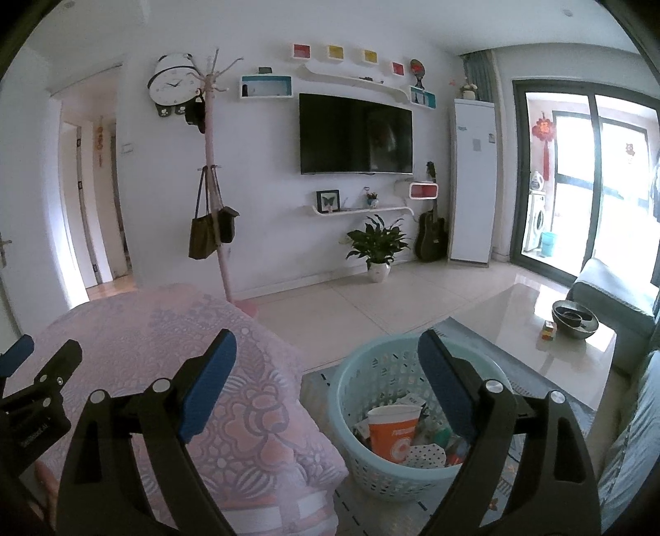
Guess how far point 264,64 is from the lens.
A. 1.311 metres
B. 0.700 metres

A

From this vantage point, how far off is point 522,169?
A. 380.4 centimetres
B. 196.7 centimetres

B

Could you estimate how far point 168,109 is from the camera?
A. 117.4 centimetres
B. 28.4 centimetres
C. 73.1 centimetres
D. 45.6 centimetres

A

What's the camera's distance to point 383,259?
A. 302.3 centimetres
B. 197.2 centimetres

B

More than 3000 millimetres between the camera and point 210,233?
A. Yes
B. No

B

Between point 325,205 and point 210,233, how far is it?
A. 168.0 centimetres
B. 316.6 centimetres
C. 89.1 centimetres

C

